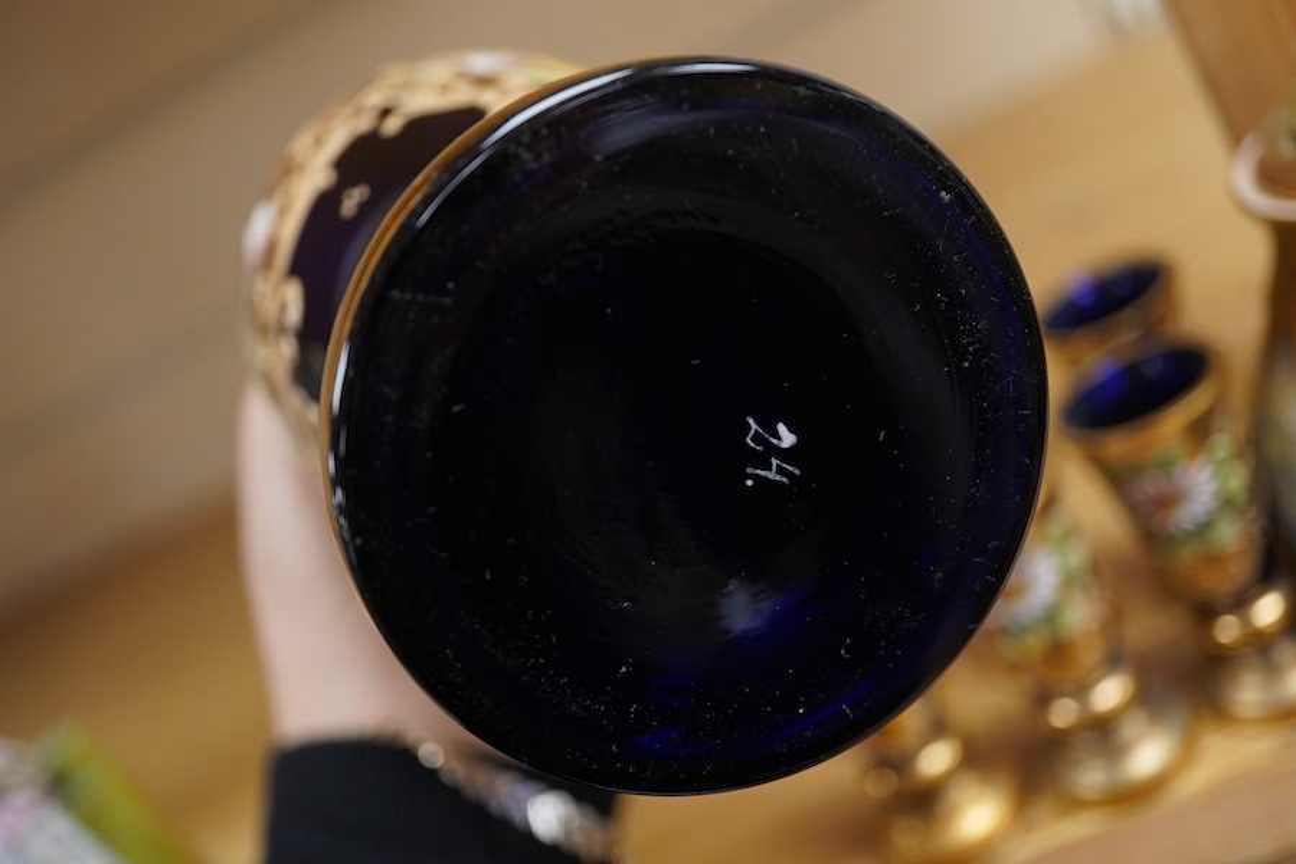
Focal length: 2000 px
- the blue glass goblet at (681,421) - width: 100 mm
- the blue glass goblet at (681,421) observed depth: 270 mm
